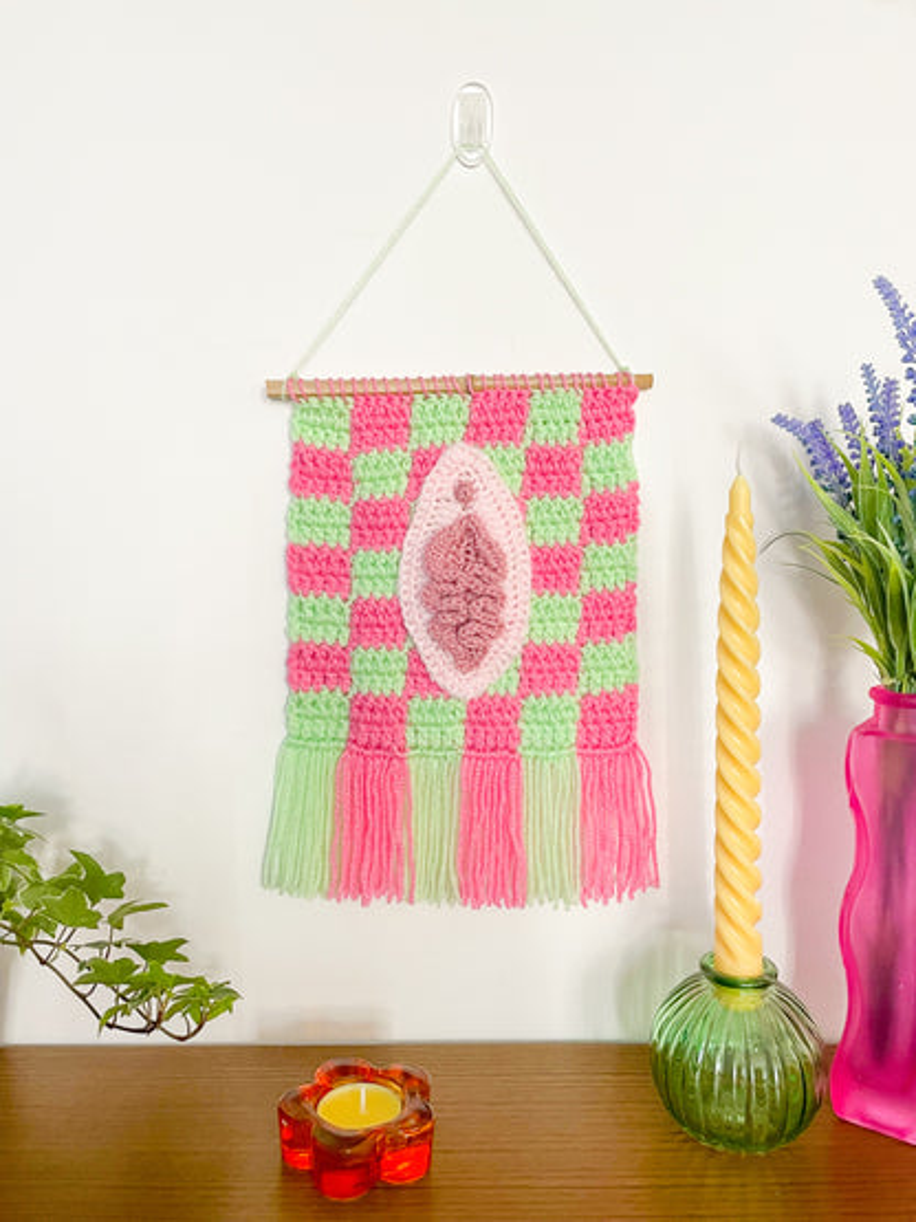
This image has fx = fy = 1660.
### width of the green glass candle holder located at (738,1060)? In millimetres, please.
Maybe 83 mm.

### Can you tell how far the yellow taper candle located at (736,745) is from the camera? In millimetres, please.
That's 832 mm.

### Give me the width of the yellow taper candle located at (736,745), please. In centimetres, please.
Roughly 2.0 cm.

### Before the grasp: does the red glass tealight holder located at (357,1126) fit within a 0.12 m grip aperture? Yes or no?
yes

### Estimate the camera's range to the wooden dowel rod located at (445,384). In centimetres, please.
That's 89.6 cm.

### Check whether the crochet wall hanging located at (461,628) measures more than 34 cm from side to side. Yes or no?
no

